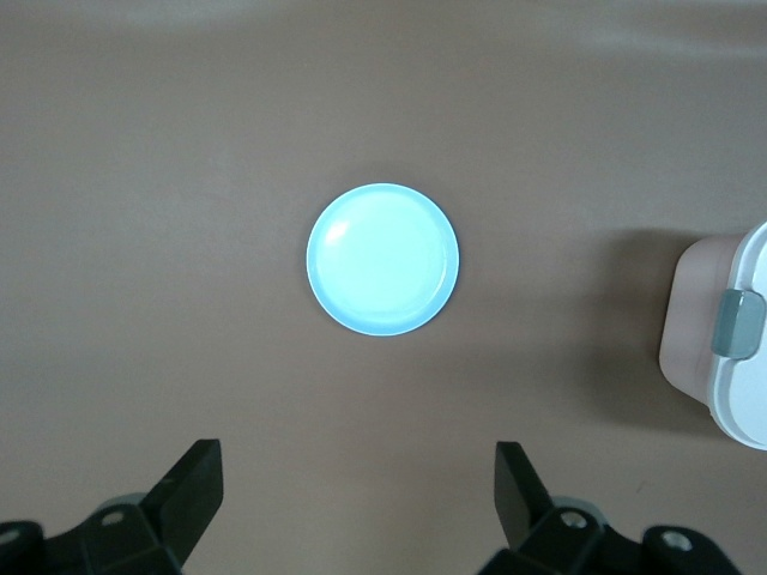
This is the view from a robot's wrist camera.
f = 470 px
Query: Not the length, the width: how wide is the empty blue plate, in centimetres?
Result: 18.9
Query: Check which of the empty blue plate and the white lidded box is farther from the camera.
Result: empty blue plate
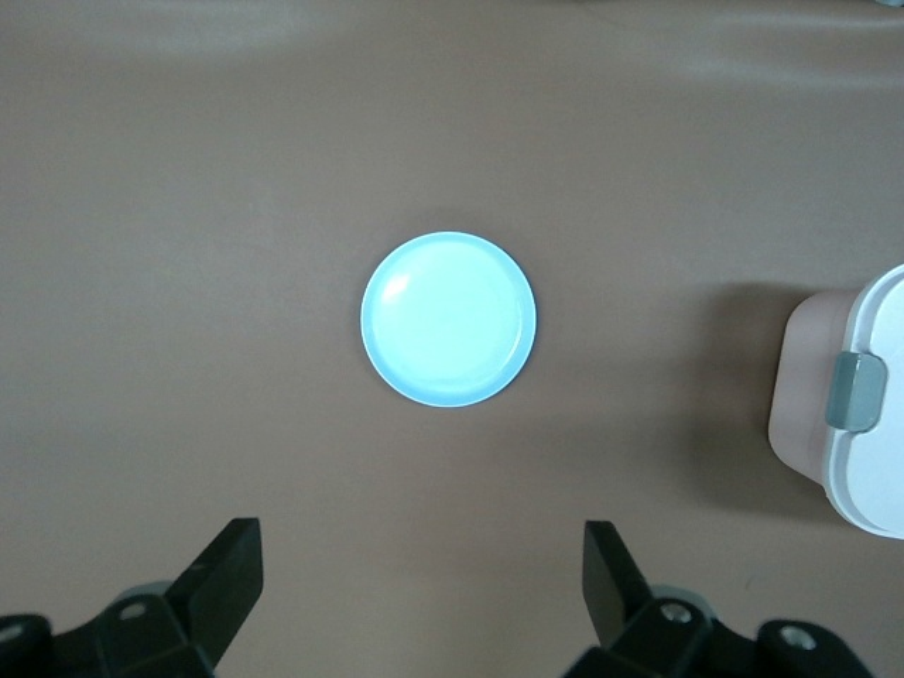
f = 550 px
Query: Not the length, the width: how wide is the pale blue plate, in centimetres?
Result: 18.8
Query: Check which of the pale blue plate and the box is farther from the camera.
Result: pale blue plate
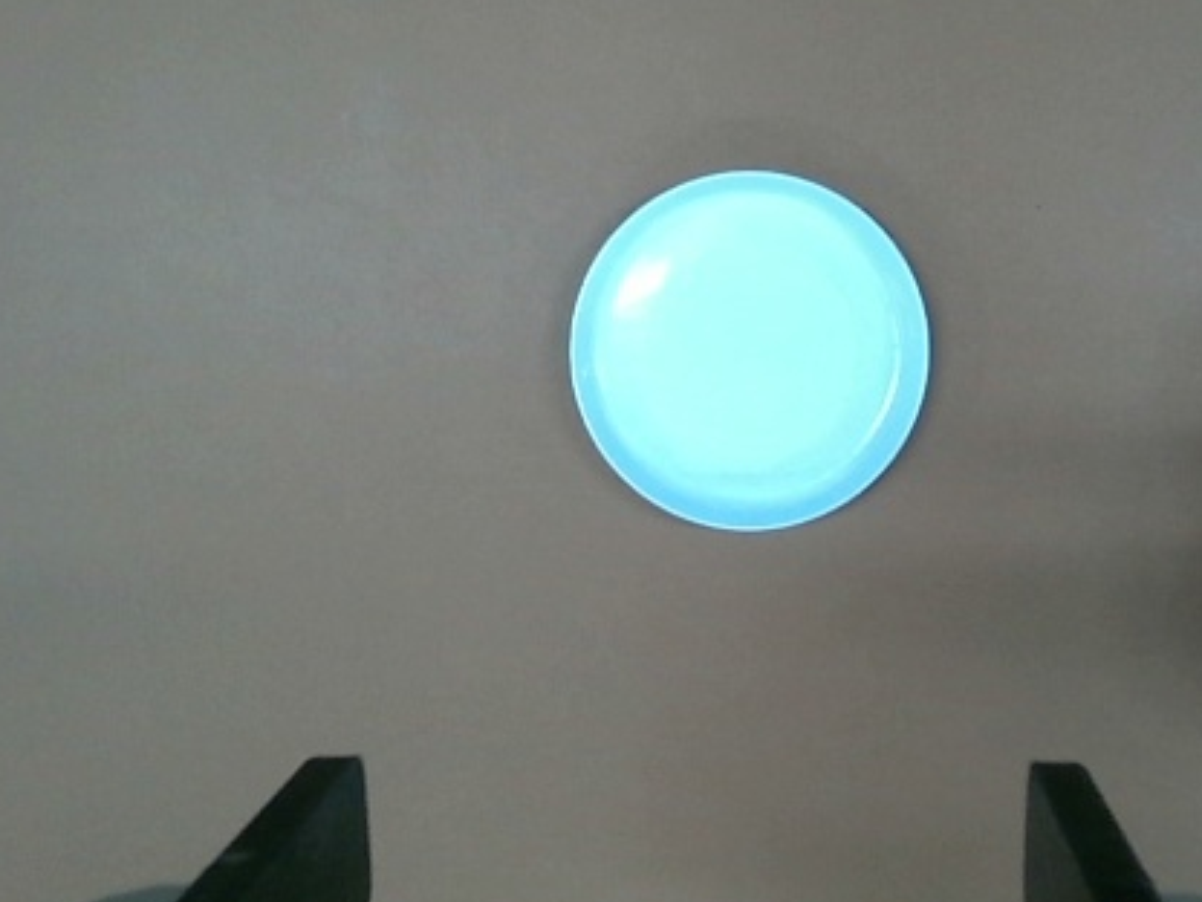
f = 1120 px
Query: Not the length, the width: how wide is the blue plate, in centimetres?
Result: 18.8
